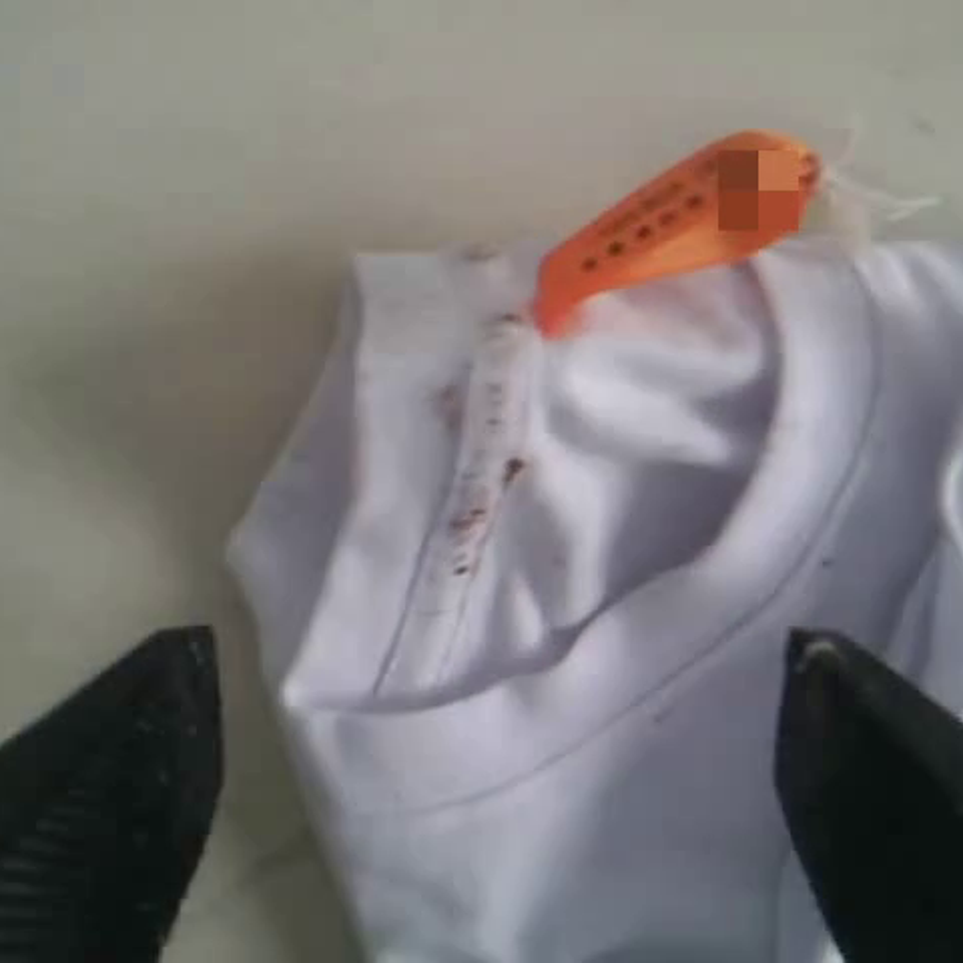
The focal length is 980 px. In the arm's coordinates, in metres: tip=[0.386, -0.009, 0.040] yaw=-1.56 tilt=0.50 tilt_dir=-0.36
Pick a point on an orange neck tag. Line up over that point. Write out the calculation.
Orange neck tag: pixel (683, 223)
Where the gripper would land: (450, 654)
Error right in the image ≈ 0.031 m
Error up in the image ≈ 0.068 m
Image right, in the arm's axes = (cos(yaw), sin(yaw)) = (cos(-1.56), sin(-1.56)) = (0.011, -1.000)
Image up, in the arm's axes = (-sin(yaw), cos(yaw)) = (1.000, 0.011)
Move = error right × image right + error up × image up = 0.031 × (0.011, -1.000) + 0.068 × (1.000, 0.011) = (0.068, -0.030) m
New position = tip + move = (0.386, -0.009) + (0.068, -0.030) = (0.454, -0.039) m
Distance to move = √(0.068² + (-0.030)²) = 0.074 m
Lined up to begin with (within 0.02 m)? 0.074 ≥ 0.02, so no
